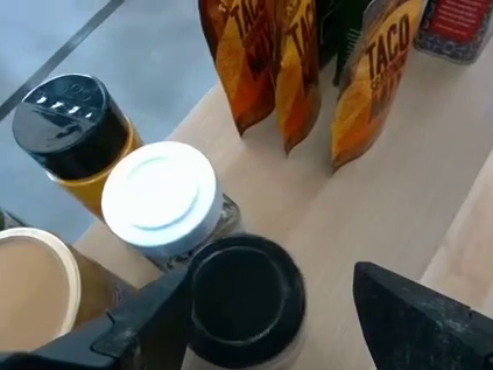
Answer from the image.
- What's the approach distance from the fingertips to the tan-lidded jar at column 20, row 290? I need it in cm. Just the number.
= 1.5
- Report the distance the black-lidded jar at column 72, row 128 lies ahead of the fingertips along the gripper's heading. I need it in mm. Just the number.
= 62
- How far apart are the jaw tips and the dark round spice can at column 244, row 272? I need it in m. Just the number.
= 0.019
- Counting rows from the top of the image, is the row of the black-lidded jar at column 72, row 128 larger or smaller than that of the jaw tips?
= smaller
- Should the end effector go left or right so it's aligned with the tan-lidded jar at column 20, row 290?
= left
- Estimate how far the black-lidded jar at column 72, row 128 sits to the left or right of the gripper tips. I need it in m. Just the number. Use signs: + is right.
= -0.078
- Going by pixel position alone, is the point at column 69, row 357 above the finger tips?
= no
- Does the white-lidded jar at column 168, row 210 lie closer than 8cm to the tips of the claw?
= yes
